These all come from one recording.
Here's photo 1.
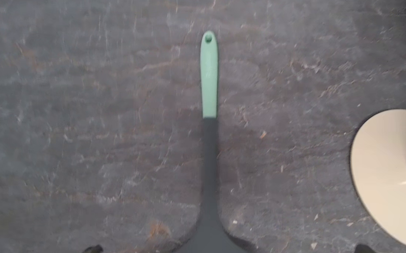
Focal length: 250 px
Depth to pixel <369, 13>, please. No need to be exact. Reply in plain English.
The range from the camera to pixel <369, 13> is 33 cm.
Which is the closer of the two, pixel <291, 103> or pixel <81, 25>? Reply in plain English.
For pixel <291, 103> versus pixel <81, 25>, closer to the camera is pixel <291, 103>.
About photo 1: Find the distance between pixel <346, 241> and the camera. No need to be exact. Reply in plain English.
The camera is separated from pixel <346, 241> by 23 cm.
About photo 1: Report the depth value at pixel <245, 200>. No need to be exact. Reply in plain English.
Looking through the camera, pixel <245, 200> is about 25 cm away.
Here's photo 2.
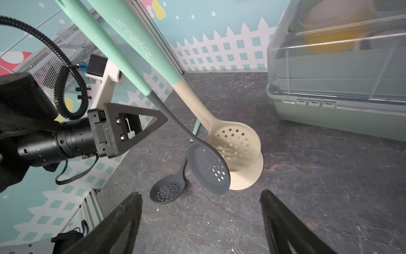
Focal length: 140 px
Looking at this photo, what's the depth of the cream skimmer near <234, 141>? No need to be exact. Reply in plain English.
The camera's distance to the cream skimmer near <234, 141> comes out to 27 cm.
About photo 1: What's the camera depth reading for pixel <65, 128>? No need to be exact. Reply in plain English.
The distance between the lens and pixel <65, 128> is 28 cm.
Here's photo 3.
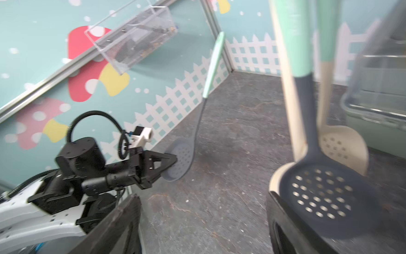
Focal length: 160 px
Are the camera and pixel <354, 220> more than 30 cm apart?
No.
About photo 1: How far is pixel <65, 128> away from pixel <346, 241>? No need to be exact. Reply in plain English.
A straight line from pixel <65, 128> to pixel <346, 241> would be 31 cm long.
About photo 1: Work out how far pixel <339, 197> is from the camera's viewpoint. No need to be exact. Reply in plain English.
The camera depth at pixel <339, 197> is 24 cm.
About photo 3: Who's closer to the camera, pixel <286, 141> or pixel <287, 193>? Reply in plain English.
From the camera's viewpoint, the closer of pixel <286, 141> and pixel <287, 193> is pixel <287, 193>.
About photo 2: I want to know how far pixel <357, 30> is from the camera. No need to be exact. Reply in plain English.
Seen from the camera, pixel <357, 30> lies at a depth of 18 cm.
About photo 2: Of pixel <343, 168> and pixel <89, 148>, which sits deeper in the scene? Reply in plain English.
Ranking pixel <343, 168> and pixel <89, 148> by depth, the farther comes out as pixel <343, 168>.
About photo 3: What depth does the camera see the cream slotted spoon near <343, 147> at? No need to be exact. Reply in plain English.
The camera sees the cream slotted spoon near <343, 147> at a depth of 24 cm.
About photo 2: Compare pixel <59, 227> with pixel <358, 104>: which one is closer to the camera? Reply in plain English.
In the comparison between pixel <59, 227> and pixel <358, 104>, the closer to the camera is pixel <358, 104>.
